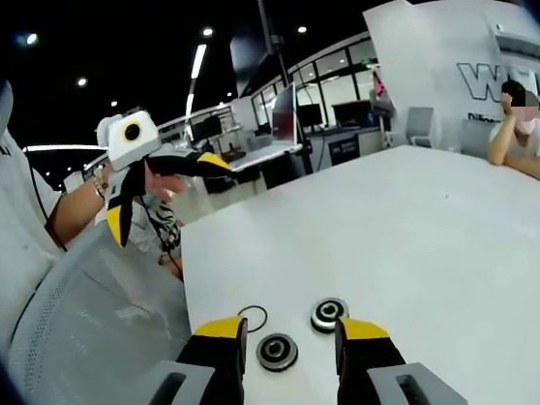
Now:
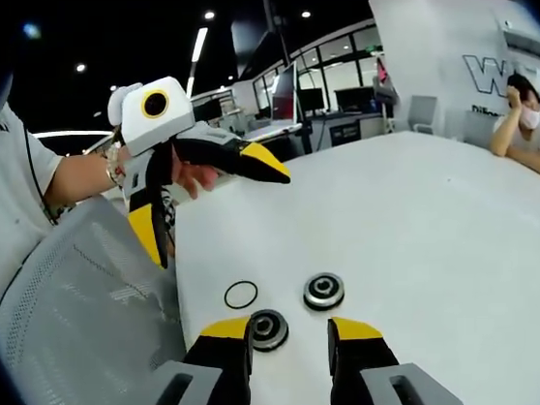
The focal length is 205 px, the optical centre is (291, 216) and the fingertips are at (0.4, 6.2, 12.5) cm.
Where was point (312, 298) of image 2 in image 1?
[319, 322]
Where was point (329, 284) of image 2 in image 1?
[334, 308]
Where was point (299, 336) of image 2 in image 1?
[308, 358]
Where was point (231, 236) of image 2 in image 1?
[237, 259]
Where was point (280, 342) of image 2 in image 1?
[290, 363]
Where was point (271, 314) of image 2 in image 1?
[281, 338]
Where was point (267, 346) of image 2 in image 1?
[278, 367]
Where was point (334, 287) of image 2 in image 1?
[339, 311]
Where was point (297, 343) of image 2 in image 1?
[306, 364]
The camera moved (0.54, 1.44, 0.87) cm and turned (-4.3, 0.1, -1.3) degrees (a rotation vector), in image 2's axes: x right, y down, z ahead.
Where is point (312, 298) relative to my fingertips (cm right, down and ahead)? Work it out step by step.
Match in image 1: (319, 322)
Lens distortion: too large to triangulate
Estimated depth ≈ 19.1 cm
Right of the camera ≈ 2.0 cm
Down from the camera ≈ 8.2 cm
Offset = (right, down, depth) - fingertips = (2.0, 8.2, 19.1) - (0.4, 6.2, 12.5) = (1.6, 2.0, 6.6) cm
Would the fingertips close on that exact spot? no
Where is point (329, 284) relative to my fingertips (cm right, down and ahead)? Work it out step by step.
Match in image 1: (334, 308)
Lens distortion: small
Corrected for the turn = (334, 308) rotated by (4.3, -0.1, 1.3) degrees = (330, 291)
Disparity in y = 291 - 284 = 7 px, too small to triangulate
Estimated depth ≈ 19.7 cm
Right of the camera ≈ 3.8 cm
Down from the camera ≈ 6.9 cm
Offset = (right, down, depth) - fingertips = (3.8, 6.9, 19.7) - (0.4, 6.2, 12.5) = (3.4, 0.7, 7.2) cm
Would the fingertips close on that exact spot? no
